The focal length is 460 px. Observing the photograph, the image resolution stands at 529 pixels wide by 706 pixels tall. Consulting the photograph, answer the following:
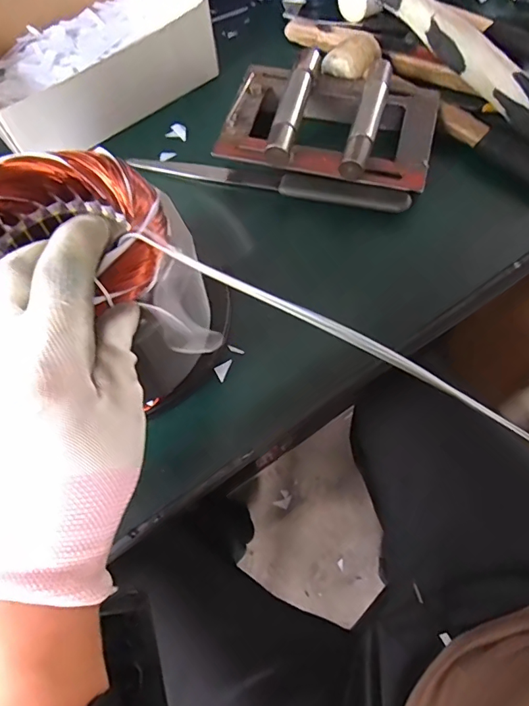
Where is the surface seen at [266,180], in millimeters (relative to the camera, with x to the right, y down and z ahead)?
(2, -174, 469)

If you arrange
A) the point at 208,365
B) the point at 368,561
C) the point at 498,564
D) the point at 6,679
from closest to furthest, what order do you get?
the point at 6,679
the point at 208,365
the point at 498,564
the point at 368,561

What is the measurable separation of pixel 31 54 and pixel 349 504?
945mm

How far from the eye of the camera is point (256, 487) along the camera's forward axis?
1.044 m

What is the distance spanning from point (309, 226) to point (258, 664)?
0.402m

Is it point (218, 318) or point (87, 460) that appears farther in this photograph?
point (218, 318)

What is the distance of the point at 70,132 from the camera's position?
460 millimetres

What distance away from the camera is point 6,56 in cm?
51.4

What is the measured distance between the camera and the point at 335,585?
3.154 ft

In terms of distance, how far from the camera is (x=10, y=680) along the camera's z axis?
0.180 meters

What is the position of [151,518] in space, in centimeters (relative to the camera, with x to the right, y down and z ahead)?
(-8.2, 12.0, 33.5)

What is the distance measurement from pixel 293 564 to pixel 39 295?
3.071 ft

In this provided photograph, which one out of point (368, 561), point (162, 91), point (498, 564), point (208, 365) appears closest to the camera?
point (208, 365)

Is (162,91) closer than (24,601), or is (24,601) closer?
(24,601)

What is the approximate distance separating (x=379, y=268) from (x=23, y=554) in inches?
14.64

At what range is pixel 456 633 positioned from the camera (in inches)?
15.17

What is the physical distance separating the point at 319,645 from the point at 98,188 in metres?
0.428

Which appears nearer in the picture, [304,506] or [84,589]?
[84,589]

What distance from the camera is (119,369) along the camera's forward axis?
22.0cm

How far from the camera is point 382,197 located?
429 mm

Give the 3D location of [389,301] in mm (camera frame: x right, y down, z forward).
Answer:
(123, -51, 454)

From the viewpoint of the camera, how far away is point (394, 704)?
370mm

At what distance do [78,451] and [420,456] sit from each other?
0.439 m
